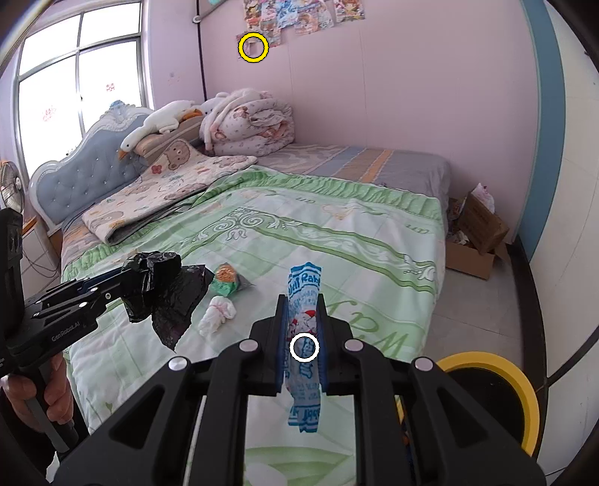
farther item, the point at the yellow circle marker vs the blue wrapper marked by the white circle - the point at the yellow circle marker
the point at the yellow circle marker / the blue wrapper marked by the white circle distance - 88.8 inches
